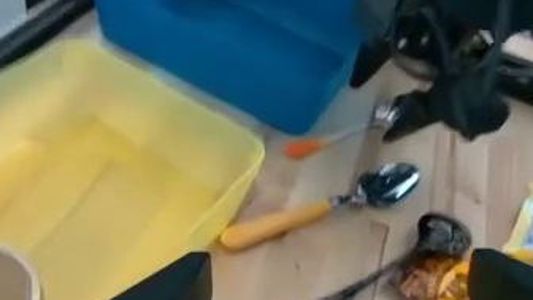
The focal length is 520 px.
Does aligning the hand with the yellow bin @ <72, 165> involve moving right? no
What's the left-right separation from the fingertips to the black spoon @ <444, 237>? 11cm to the right to line up with the black spoon @ <444, 237>.
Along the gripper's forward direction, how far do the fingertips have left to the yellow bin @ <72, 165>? Something like 28cm.
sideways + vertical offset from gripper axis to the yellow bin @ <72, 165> In the end effector's frame, pointing the fingers straight at the yellow bin @ <72, 165> calls for a shift of 19cm to the left and 7cm down.
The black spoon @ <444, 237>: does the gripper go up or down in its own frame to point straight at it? For pointing at the black spoon @ <444, 237>, the required vertical shift in the gripper's frame is down.
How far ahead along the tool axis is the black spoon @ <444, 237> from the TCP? 30cm along the approach axis.
